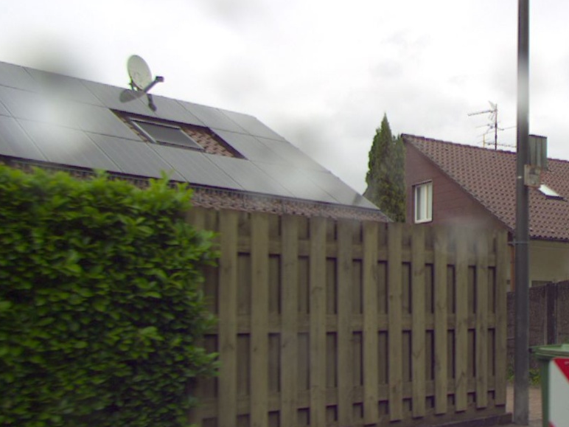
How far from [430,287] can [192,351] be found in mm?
2434

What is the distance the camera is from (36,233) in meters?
4.71

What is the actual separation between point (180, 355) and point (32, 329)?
38.1 inches

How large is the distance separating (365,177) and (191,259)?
14.3m

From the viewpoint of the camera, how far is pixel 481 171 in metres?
23.2

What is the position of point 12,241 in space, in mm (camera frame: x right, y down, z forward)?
(-1627, 175, 4715)

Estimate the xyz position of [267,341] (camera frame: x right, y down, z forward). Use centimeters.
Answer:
(-13, 95, 570)

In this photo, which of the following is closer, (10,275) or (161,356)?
(10,275)

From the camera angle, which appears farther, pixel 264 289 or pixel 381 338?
pixel 381 338

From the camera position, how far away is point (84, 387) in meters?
4.81

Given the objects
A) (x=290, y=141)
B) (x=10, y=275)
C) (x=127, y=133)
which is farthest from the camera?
(x=290, y=141)

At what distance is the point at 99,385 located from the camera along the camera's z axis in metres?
4.87

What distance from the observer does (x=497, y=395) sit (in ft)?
22.8

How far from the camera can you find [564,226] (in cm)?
2061

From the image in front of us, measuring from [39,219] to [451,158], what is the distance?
66.3ft

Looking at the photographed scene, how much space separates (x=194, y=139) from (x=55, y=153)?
4148 millimetres

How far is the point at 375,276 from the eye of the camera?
6280 millimetres

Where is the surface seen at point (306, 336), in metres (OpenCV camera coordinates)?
(0.19, 0.99, 6.09)

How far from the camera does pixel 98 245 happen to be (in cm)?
500

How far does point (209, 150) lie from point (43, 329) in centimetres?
1058

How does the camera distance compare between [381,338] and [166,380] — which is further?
[381,338]

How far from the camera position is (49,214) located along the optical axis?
484 centimetres

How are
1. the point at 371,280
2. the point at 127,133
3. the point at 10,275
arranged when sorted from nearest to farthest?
1. the point at 10,275
2. the point at 371,280
3. the point at 127,133
